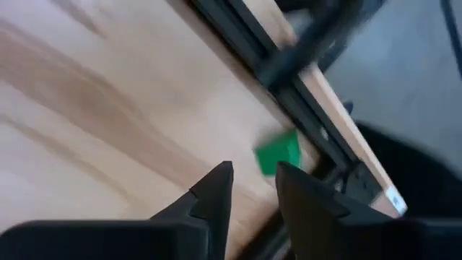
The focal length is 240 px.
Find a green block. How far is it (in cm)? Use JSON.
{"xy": [279, 150], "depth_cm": 19.4}
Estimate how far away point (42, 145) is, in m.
0.133
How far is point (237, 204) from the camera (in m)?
0.204
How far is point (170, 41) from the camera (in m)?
0.142
